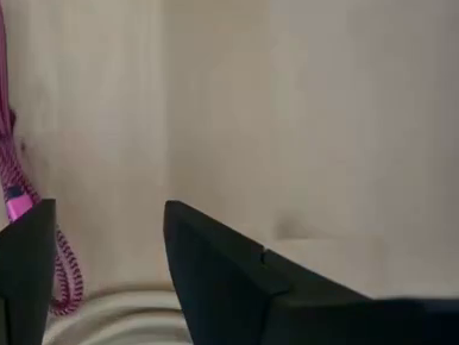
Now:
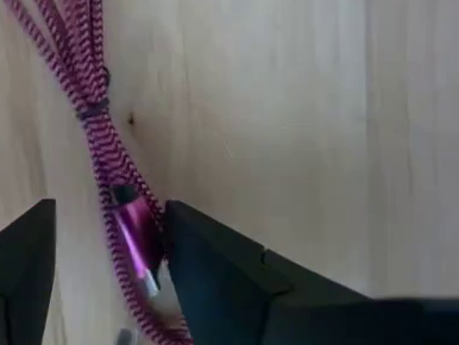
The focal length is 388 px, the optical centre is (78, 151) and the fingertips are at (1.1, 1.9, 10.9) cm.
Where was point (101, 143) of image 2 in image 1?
[2, 161]
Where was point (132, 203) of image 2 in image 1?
[18, 198]
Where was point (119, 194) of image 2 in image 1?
[10, 193]
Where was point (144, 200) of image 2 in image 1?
[28, 197]
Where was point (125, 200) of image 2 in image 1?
[13, 197]
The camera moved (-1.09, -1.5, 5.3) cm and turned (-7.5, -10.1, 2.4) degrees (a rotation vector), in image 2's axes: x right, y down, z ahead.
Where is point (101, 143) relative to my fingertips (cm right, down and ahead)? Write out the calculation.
Match in image 1: (2, 161)
Lens distortion: small
Without the rotation = (2, 161) rotated by (7.5, 10.1, -2.4) degrees = (71, 112)
Shift in y = 112 - 143 = -31 px
Pixels from centre = 112 - 151 = -39 px
Depth = (focal length · move down - pixels from centre · move ahead) / shift = (388 · (-1.5) - (-39) · 5.3) / (-31) = (-582 - (-206.7)) / (-31) = -375.3 / (-31) = 12.1 cm
Right of the camera = (x - centre x) · depth / focal length = (101 - 78) · 12.1 / 388 = 0.7 cm
Down from the camera = (y - centre y) · depth / focal length = (143 - 151) · 12.1 / 388 = -0.2 cm
Offset = (right, down, depth) - fingertips = (0.7, -0.2, 12.1) - (1.1, 1.9, 10.9) = (-0.4, -2.1, 1.2) cm
Is that point where the fingertips would close? no
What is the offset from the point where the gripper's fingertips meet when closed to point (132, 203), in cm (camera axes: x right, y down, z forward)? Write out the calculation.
Match in image 1: (18, 198)
Lens distortion: small
Without the rotation = (18, 198) rotated by (7.5, 10.1, -2.4) degrees = (88, 148)
Shift in y = 148 - 203 = -55 px
Pixels from centre = 148 - 151 = -3 px
Depth = (focal length · move down - pixels from centre · move ahead) / shift = (388 · (-1.5) - (-3) · 5.3) / (-55) = (-582 - (-15.9)) / (-55) = -566.1 / (-55) = 10.3 cm
Right of the camera = (x - centre x) · depth / focal length = (132 - 78) · 10.3 / 388 = 1.4 cm
Down from the camera = (y - centre y) · depth / focal length = (203 - 151) · 10.3 / 388 = 1.4 cm
Offset = (right, down, depth) - fingertips = (1.4, 1.4, 10.3) - (1.1, 1.9, 10.9) = (0.3, -0.5, -0.6) cm
Is that point where the fingertips would close? yes
